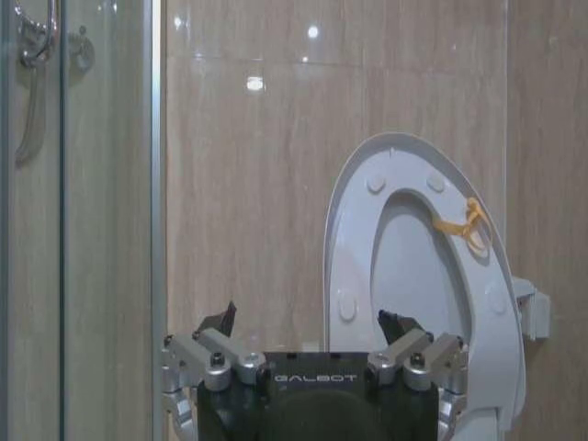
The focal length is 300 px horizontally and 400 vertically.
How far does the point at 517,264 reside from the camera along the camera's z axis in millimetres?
891

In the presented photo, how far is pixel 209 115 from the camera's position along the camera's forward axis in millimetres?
844

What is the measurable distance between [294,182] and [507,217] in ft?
2.204

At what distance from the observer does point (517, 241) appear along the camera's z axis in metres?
0.892

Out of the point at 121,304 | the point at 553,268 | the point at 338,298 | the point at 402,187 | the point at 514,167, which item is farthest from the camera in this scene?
the point at 514,167

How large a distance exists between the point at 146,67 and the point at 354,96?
58.1 centimetres

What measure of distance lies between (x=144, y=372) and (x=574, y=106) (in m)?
1.193

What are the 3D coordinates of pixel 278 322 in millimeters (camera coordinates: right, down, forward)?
(-53, 212, 861)

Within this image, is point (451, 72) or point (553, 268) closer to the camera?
point (553, 268)

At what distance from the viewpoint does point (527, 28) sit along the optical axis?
2.806 feet

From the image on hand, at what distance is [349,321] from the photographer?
0.537 meters

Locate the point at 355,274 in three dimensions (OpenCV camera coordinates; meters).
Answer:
(0.108, 0.070, 0.559)

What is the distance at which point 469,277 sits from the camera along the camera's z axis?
0.567 m

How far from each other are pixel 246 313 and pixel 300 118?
1.471ft

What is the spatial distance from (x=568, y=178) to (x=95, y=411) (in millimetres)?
1164

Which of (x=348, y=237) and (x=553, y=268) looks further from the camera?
(x=553, y=268)

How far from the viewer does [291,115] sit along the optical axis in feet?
2.826

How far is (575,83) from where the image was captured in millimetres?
729

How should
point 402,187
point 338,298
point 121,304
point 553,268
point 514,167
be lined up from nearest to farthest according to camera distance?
point 338,298
point 402,187
point 121,304
point 553,268
point 514,167

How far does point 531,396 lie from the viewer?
841 millimetres

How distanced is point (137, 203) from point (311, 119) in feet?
1.645

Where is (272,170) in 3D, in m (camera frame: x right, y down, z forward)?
(-0.072, -0.116, 0.860)

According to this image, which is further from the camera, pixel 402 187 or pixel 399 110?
pixel 399 110
